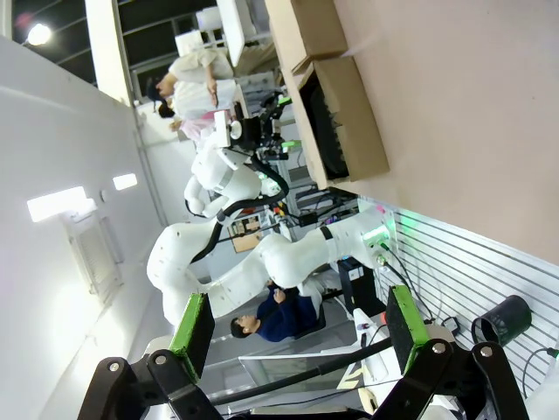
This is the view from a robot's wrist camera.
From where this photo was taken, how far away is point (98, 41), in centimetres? 437.2 cm
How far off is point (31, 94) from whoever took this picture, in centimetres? 208.9 cm
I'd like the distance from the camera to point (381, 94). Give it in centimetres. 51.9 cm
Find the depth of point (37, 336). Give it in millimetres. 1549 mm
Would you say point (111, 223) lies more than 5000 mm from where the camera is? no
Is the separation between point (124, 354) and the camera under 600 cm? yes
